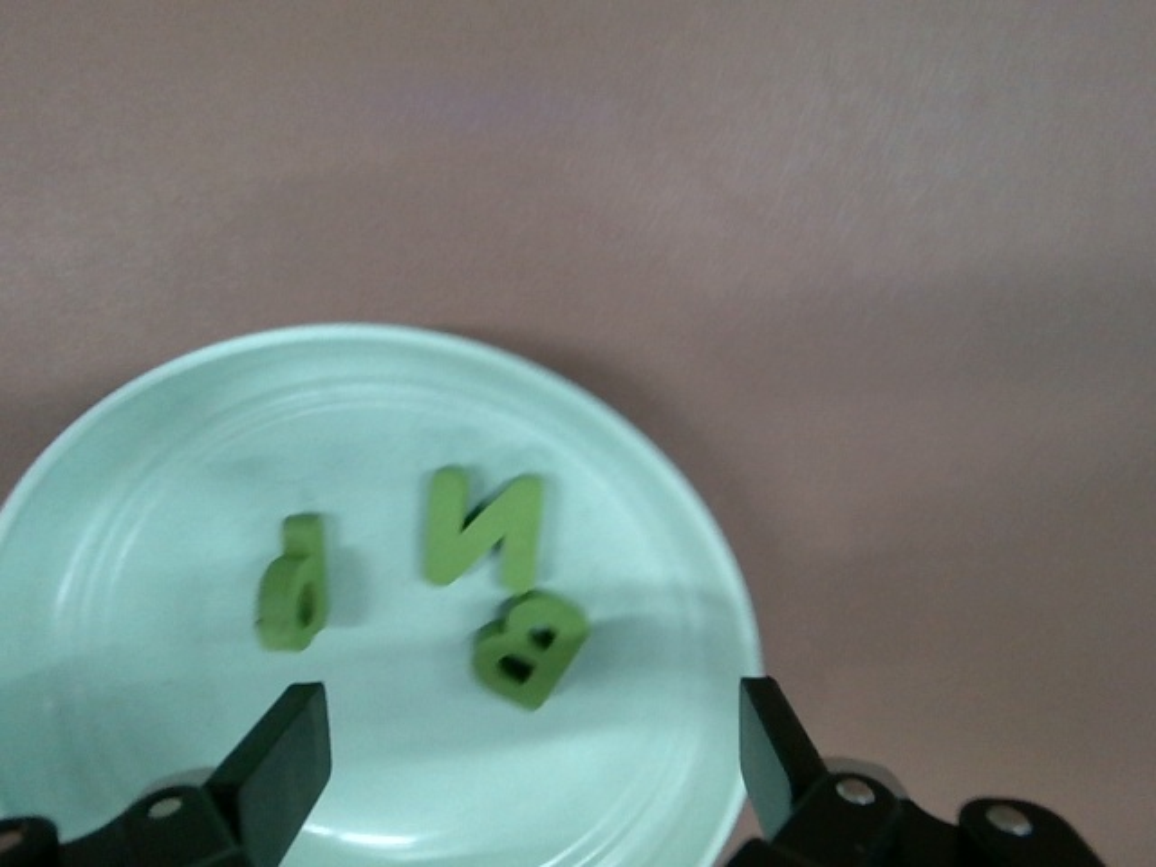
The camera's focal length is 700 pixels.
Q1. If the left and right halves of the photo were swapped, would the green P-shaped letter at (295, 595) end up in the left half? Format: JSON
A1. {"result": "no"}

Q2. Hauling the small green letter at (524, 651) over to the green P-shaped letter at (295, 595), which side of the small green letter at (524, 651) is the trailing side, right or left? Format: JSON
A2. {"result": "right"}

